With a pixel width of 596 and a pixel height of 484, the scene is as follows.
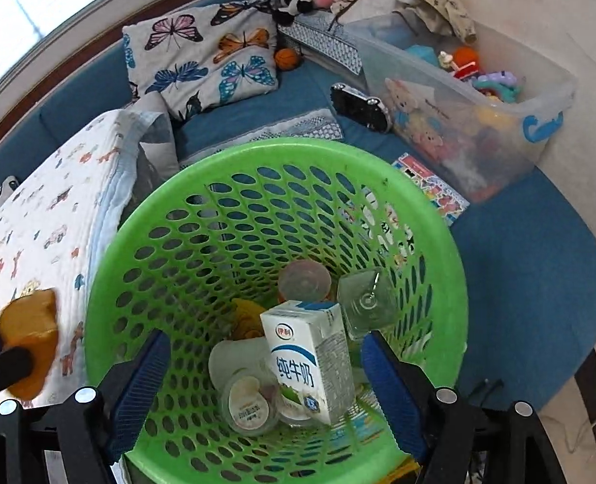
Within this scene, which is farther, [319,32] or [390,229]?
[319,32]

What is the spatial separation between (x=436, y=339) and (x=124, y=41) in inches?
50.71

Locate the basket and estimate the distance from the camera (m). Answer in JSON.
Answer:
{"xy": [108, 282], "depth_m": 0.207}

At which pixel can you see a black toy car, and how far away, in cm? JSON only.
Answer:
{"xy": [360, 104], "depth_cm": 64.2}

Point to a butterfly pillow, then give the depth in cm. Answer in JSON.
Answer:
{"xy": [210, 58], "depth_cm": 88.8}

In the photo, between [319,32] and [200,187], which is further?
[319,32]

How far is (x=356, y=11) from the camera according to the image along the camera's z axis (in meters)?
0.624

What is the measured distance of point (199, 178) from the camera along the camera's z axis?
0.803 feet

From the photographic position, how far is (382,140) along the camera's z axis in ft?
2.100

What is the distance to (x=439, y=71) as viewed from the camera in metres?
0.356

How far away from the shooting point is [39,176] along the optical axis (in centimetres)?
41.3

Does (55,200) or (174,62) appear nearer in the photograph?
(55,200)

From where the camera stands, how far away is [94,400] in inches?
2.29

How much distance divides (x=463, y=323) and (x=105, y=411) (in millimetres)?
163

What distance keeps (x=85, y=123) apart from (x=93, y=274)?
3.789ft

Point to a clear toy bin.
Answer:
[477,103]

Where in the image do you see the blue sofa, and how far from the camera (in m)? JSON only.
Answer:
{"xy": [520, 258], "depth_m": 0.420}

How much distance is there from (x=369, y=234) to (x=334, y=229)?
0.045 meters

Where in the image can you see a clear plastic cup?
[368, 301]

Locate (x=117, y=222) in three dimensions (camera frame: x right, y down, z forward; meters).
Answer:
(-0.178, -0.022, 0.258)

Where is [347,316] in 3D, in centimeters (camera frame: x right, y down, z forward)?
(4.3, 6.3, 24.9)

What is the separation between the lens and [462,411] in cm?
6.4

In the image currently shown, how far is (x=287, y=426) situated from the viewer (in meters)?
0.263
